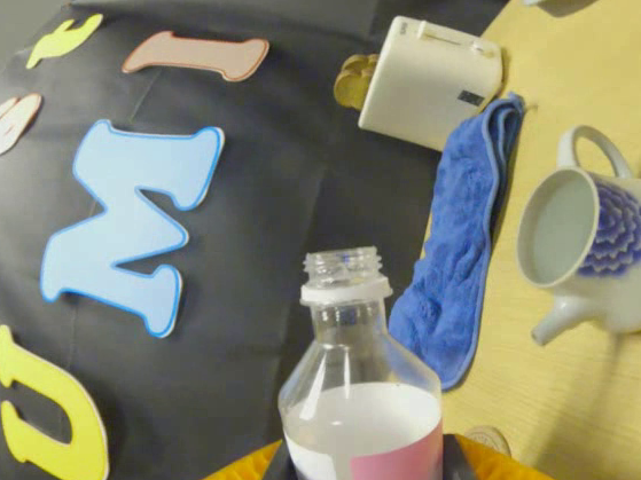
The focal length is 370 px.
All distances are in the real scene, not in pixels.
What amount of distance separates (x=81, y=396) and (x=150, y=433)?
139 millimetres

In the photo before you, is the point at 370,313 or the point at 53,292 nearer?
the point at 370,313

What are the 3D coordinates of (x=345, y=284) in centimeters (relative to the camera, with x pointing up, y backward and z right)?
(-1.5, -10.7, 0.7)

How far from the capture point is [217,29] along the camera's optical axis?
0.604 metres

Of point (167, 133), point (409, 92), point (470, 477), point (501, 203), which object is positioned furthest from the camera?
point (167, 133)

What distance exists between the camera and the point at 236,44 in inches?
23.36

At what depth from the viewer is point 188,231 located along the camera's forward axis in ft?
1.711

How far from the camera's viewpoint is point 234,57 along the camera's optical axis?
583 millimetres

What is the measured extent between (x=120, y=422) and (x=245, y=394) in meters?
0.229

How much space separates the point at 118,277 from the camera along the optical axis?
50.0 centimetres

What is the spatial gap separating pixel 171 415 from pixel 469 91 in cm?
65.3

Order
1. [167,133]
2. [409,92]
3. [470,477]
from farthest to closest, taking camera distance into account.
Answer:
[167,133] > [409,92] > [470,477]

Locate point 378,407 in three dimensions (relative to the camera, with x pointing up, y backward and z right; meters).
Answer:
(-0.055, -0.095, 0.016)

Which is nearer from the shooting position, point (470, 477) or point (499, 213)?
point (470, 477)

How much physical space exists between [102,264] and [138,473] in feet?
1.303

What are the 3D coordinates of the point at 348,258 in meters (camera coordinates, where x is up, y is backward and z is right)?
(-0.006, -0.111, 0.008)

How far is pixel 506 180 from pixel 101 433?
69.9 centimetres

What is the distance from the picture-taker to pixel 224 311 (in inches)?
19.69

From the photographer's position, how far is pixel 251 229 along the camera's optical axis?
52.7 cm

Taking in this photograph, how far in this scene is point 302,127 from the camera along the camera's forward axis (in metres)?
0.550

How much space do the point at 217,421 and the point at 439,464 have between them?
1.535 feet

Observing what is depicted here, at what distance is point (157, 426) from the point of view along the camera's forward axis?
0.459m
